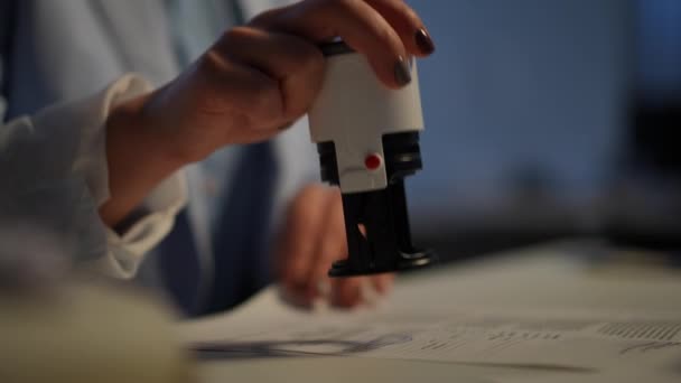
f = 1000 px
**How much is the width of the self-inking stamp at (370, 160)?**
about 4.0 centimetres

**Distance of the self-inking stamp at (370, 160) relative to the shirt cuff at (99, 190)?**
about 13.7 centimetres

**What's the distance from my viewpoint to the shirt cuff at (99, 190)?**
about 46.2 centimetres

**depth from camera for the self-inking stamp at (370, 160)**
about 40.3 centimetres

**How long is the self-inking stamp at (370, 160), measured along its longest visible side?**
about 9.3 centimetres

